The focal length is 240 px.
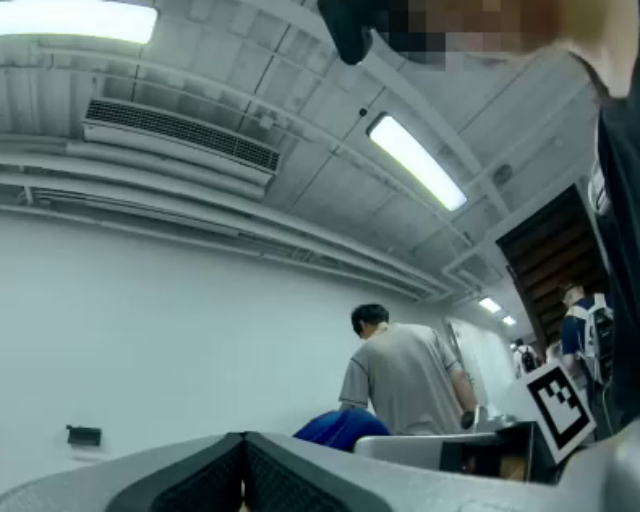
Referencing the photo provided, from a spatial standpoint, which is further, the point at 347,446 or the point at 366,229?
the point at 366,229

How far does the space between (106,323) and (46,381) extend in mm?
497

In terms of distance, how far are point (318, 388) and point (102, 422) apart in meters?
1.506

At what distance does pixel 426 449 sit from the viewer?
0.432ft

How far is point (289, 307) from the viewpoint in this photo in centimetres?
206.9

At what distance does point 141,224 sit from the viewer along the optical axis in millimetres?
1594

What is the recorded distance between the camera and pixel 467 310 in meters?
4.500

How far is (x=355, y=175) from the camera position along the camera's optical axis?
86.10 inches

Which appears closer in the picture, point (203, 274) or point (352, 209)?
point (203, 274)

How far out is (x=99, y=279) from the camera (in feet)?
3.861

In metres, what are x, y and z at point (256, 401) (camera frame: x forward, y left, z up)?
(1.369, 0.373, -0.938)

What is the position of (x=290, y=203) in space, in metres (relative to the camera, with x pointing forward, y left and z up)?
(2.262, 0.251, 0.480)

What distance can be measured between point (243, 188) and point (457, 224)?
8.109 ft

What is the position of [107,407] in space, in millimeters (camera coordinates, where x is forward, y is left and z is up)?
(786, 1073, -762)

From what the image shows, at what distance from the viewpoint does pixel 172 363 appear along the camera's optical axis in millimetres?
1176

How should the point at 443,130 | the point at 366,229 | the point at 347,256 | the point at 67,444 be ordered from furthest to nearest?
the point at 366,229 > the point at 347,256 > the point at 443,130 > the point at 67,444

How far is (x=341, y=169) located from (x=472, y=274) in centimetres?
257.5

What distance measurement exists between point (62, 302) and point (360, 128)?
235.9cm

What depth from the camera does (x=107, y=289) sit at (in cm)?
117.8

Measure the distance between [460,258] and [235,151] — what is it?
9.043 ft

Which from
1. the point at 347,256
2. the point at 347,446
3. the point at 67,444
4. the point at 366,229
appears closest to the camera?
the point at 347,446

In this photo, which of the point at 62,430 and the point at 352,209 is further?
the point at 352,209

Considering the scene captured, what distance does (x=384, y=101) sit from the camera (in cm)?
173.1
